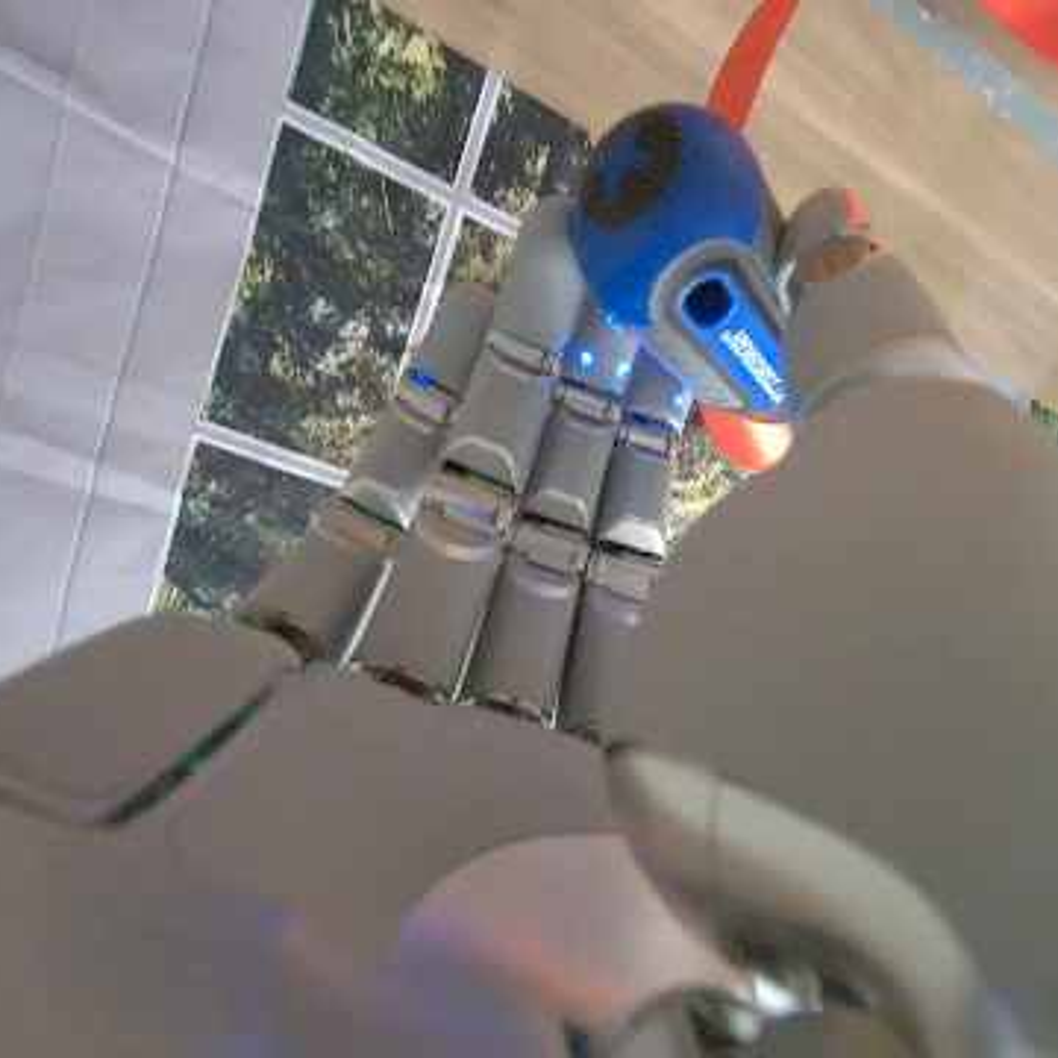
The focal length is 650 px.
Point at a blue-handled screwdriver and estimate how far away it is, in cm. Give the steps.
Location: (677, 248)
Edges: (594, 294), (775, 245)
Size in the image = sqrt((775 - 594)**2 + (294 - 245)**2) = 188 px
Actual size ~ 2.9 cm
Distance = focal length * actual size / size in the image = 650 * 2.9 / 188 = 10.0 cm
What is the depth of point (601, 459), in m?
0.125
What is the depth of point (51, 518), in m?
0.428
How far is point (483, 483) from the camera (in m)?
0.112
